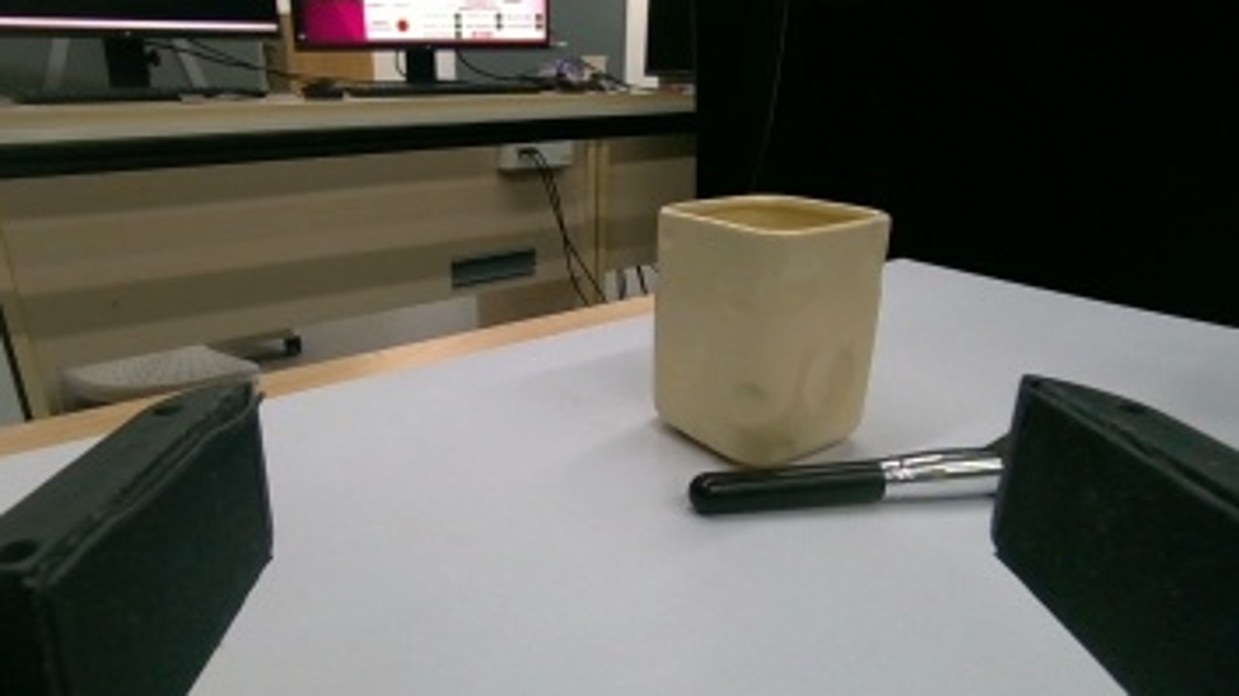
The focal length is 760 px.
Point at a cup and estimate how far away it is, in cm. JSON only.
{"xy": [764, 330], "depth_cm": 31.2}
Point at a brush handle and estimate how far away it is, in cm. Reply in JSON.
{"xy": [792, 487], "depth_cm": 30.6}
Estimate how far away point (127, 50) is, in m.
1.612
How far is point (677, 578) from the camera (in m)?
0.270
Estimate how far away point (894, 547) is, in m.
0.287
